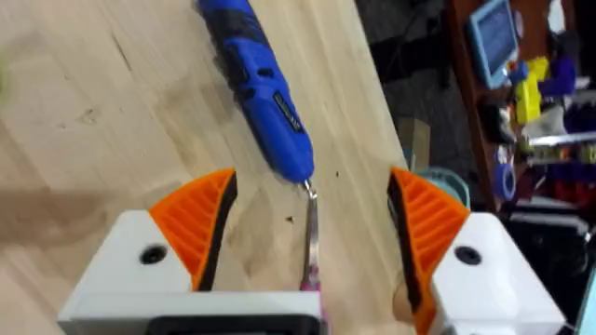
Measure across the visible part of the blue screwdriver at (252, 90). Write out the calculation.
True size: about 3.0 cm
Edge pixels: (235, 98), (283, 76)
Size in the image = sqrt((283 - 235)^2 + (98 - 76)^2) = 53 px
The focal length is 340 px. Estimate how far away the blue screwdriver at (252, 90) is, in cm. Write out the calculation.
Depth = focal length * true size / size in the image = 340 * 3.0 / 53 = 19.2 cm
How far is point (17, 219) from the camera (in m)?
0.147
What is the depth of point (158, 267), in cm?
10.9
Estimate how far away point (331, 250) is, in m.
0.299
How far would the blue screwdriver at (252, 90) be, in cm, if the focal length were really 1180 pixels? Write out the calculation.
Depth = focal length * true size / size in the image = 1180 * 3.0 / 53 = 66.8 cm
